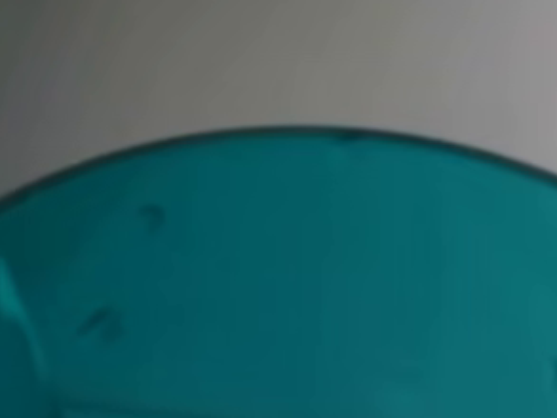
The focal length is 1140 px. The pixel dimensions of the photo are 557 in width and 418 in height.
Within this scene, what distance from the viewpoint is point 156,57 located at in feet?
1.873

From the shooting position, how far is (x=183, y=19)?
1.923ft

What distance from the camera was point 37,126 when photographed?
0.543 meters

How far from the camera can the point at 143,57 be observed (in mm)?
570

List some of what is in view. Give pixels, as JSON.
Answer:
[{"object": "teal cup", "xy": [413, 363]}]

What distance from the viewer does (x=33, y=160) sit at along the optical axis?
1.755 ft
